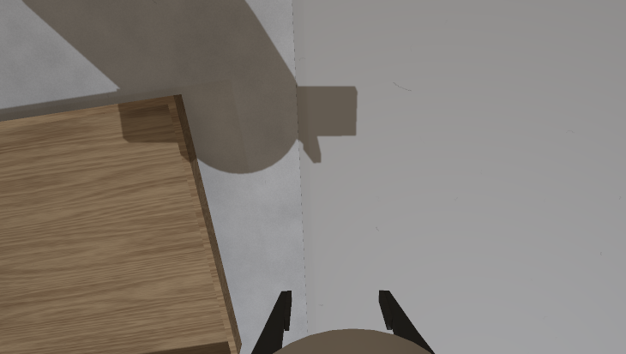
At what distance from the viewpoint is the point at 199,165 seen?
22.3 centimetres

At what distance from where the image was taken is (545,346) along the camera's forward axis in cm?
27.0

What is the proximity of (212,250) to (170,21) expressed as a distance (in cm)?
14.1

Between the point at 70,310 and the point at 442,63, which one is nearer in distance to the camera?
the point at 442,63

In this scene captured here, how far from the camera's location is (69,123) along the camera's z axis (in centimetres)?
21.1

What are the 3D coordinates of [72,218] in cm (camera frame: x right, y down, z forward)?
(-15.6, 2.6, 22.8)

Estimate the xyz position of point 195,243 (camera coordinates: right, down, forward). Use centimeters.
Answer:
(-7.9, 4.4, 23.5)

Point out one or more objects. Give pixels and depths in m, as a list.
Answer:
- tray [87,245]: 0.234 m

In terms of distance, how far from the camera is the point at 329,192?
232mm

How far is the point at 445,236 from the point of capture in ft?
0.795

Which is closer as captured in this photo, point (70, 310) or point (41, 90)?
point (41, 90)

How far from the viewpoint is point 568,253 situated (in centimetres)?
24.8

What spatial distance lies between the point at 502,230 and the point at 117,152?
261 mm

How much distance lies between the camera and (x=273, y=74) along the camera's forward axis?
20.8 cm

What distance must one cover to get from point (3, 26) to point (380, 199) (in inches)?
9.73

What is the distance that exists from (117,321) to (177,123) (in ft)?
0.504

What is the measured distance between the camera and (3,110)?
0.212m
